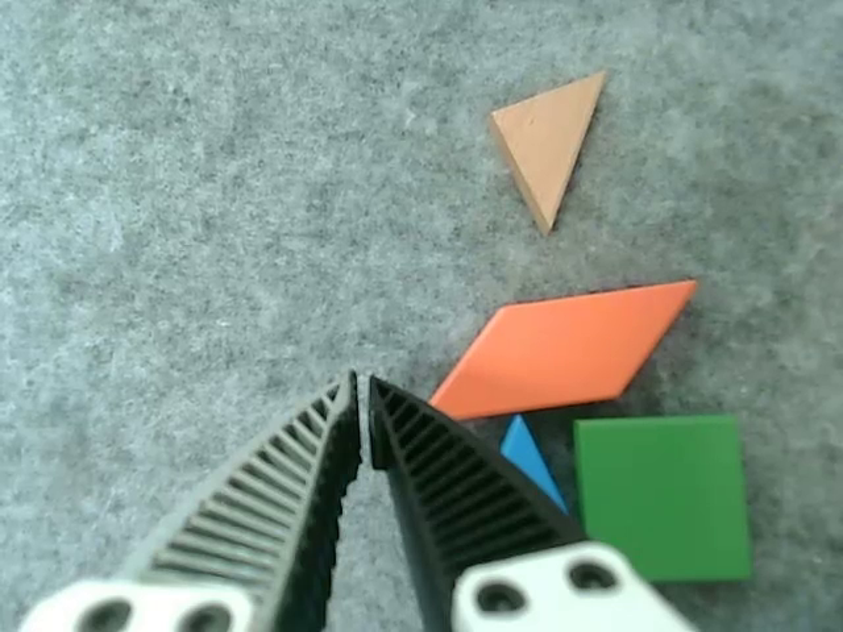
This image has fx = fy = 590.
Input: need width of the green square
No need to be exact. Tell me briefly.
Output: 0.04 m wide.
Input: what is distance of the small tan triangle @ (540, 131) to the camera
No need to be exact. Answer in a sentence.
Output: It's 0.16 m away.
